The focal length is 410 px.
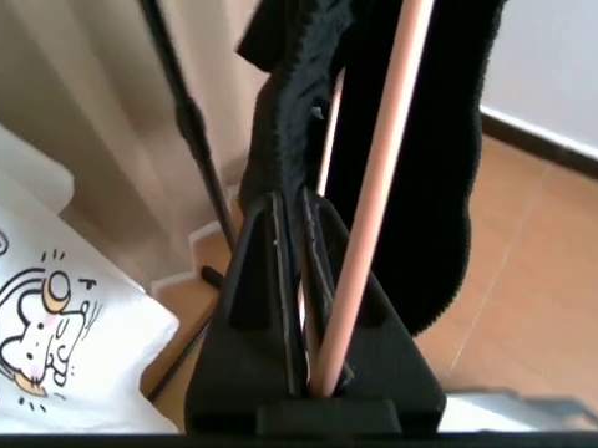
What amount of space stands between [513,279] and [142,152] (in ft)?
3.625

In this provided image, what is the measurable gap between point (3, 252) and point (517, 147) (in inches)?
61.26

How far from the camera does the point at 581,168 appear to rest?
141.7 cm

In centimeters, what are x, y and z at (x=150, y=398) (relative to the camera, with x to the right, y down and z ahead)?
(-40.0, 47.2, 105.5)

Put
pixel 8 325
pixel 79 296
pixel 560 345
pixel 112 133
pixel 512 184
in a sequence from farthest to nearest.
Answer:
pixel 512 184 → pixel 560 345 → pixel 112 133 → pixel 79 296 → pixel 8 325

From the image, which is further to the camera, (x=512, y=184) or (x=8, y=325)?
(x=512, y=184)

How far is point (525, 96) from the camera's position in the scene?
1.345 meters

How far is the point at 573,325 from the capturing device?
1196 millimetres

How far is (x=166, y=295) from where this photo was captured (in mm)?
1219

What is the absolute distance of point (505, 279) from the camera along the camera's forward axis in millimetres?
1265

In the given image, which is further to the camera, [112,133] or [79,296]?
[112,133]

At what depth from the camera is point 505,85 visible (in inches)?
53.21

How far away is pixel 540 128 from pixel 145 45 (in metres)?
1.272

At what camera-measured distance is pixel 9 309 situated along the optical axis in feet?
1.307

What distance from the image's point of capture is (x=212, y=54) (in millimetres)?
865

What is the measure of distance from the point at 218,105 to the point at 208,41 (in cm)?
18.4

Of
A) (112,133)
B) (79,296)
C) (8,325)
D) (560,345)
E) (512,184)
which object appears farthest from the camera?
(512,184)

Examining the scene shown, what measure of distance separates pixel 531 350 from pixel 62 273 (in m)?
1.185

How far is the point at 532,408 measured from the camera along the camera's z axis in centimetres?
84.1

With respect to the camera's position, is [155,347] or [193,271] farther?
[193,271]

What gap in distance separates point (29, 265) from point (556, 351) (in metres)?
1.274

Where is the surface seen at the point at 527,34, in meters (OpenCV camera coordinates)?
(0.635, -0.532, 1.194)

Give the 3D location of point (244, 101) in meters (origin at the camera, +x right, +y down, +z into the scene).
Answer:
(-0.144, -0.324, 1.063)
